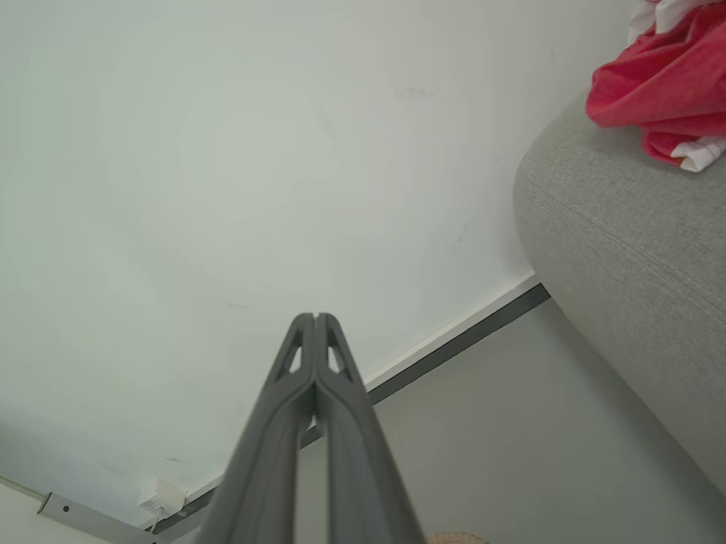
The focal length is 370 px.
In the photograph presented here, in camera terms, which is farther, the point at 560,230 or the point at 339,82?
the point at 339,82

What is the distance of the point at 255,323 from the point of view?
648 mm

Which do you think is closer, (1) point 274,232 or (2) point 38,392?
(1) point 274,232

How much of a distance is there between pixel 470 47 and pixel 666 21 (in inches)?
11.49

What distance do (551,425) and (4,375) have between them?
1009 millimetres

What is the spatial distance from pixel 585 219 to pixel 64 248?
69.1cm

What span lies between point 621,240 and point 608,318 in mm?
63

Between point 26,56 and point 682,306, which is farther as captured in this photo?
point 26,56

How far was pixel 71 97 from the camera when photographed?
451mm

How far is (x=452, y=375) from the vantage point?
0.698 meters

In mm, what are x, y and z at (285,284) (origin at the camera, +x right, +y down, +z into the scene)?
(-131, 21, 615)

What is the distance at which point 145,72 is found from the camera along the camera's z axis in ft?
1.476

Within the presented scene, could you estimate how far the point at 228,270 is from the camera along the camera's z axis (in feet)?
1.940

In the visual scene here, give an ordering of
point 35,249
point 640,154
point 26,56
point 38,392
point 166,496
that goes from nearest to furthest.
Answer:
point 640,154, point 26,56, point 35,249, point 38,392, point 166,496

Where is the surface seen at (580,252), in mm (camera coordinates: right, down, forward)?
(171, -15, 314)

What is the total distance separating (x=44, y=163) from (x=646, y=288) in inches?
27.31

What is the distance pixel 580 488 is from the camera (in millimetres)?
452

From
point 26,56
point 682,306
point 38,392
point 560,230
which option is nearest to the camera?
point 682,306

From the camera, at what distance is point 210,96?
18.60 inches

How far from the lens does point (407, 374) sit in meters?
0.738

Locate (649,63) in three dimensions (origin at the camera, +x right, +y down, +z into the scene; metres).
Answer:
(0.181, -0.131, 0.255)

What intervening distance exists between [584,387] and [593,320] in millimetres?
254

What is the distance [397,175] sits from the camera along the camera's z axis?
21.59 inches
